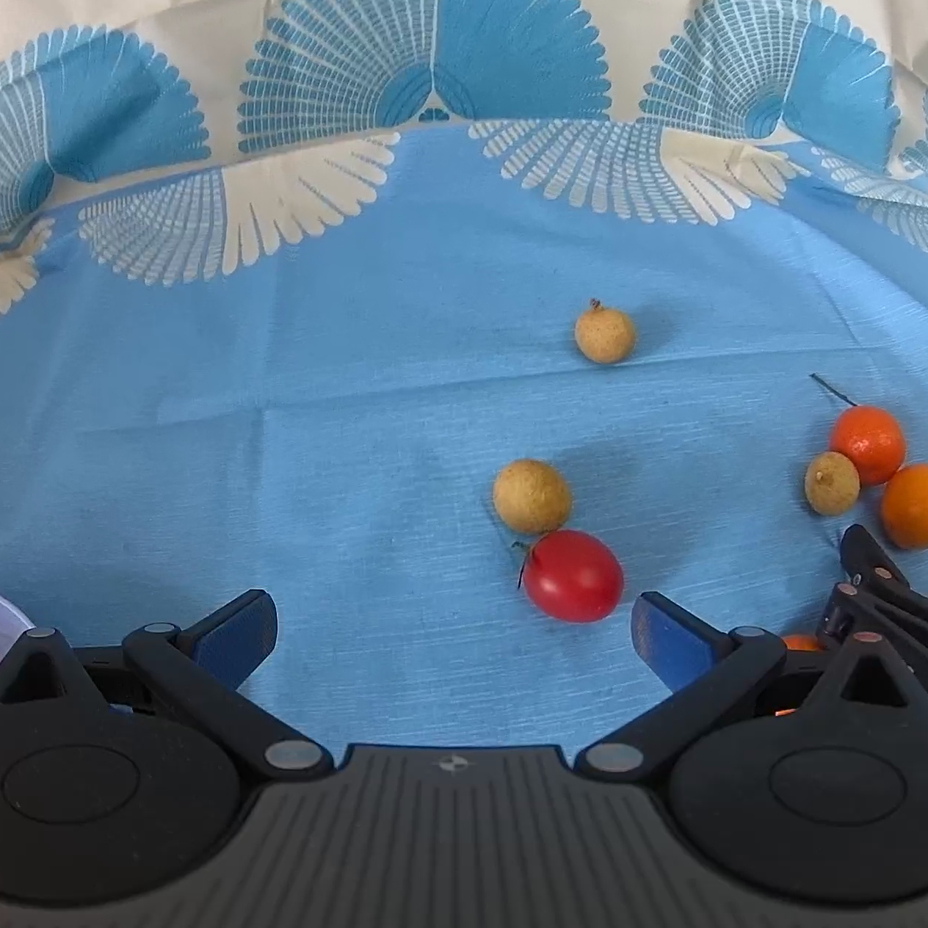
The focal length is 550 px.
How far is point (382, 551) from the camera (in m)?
0.197
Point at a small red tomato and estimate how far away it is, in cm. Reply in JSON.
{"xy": [573, 578], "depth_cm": 16.8}
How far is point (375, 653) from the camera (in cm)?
17.8
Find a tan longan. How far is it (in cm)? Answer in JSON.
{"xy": [531, 495], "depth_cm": 18.6}
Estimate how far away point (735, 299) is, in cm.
25.6
